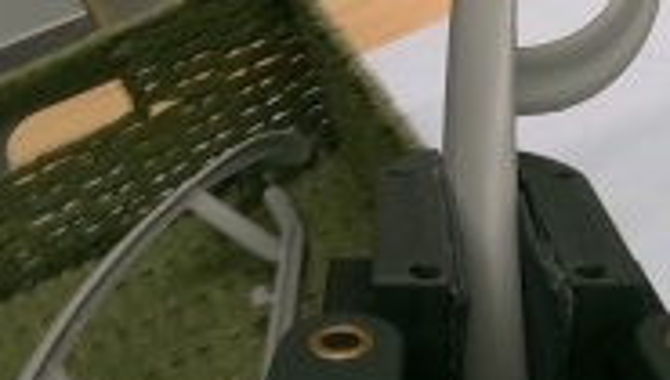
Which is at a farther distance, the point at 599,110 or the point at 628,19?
the point at 599,110

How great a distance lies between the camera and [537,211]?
9.1 cm

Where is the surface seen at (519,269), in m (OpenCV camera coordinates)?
(0.022, 0.009, 0.092)

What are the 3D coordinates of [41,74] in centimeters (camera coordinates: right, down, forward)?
(-11.9, -4.8, 33.0)

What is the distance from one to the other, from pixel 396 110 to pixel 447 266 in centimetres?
19.2

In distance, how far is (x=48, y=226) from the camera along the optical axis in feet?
1.253

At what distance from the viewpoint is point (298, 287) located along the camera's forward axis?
35.7cm

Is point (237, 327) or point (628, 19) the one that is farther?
point (237, 327)

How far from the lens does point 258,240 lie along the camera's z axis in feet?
1.182

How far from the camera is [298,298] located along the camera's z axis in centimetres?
35.5

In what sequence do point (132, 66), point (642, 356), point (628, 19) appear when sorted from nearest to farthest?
point (642, 356)
point (628, 19)
point (132, 66)

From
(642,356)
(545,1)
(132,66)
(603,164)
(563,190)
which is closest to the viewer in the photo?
(642,356)

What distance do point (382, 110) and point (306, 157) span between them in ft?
0.461

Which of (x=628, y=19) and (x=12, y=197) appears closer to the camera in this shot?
(x=628, y=19)

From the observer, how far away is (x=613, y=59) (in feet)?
0.431

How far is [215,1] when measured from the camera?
0.342 m

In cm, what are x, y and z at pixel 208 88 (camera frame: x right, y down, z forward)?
(-5.8, -4.7, 37.0)

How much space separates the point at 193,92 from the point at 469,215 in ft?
0.951

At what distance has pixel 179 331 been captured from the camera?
1.197ft

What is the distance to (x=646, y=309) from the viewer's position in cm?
7.6

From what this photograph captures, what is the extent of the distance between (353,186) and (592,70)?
0.893 feet

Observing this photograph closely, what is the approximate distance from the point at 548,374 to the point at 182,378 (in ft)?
0.948
